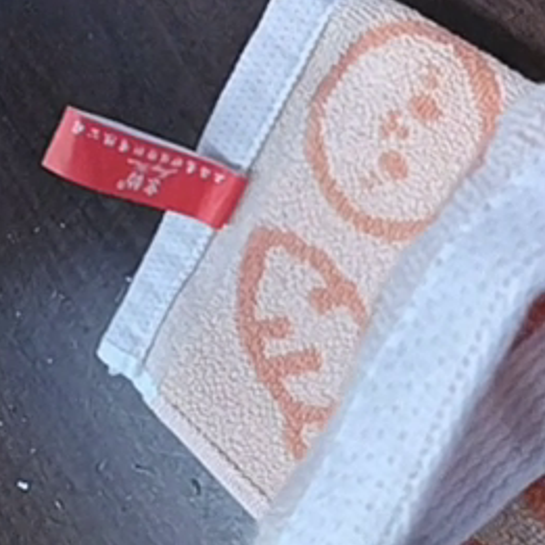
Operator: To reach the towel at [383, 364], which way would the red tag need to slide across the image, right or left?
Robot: right
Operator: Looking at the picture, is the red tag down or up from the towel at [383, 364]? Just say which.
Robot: up
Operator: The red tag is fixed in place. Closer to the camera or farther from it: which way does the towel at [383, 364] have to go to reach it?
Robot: farther
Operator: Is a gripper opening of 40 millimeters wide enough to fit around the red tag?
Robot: yes
